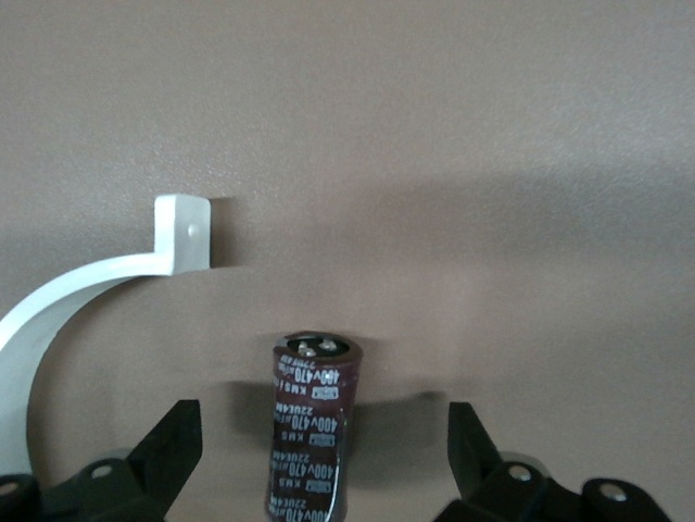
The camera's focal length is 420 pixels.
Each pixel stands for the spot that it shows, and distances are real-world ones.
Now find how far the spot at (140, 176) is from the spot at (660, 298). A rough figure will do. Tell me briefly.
Approximately 187 millimetres.
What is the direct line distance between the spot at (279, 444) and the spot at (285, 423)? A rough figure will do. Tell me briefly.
Straight line: 8 millimetres.
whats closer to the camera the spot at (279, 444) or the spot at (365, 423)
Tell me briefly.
The closer one is the spot at (279, 444).
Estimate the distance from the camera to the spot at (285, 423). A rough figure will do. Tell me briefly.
Its depth is about 132 millimetres.
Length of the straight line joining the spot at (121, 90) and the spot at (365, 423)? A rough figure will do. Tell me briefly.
Straight line: 149 millimetres.
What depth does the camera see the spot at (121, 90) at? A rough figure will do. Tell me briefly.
That's 147 millimetres.
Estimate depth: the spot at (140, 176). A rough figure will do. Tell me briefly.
Somewhere near 151 millimetres.
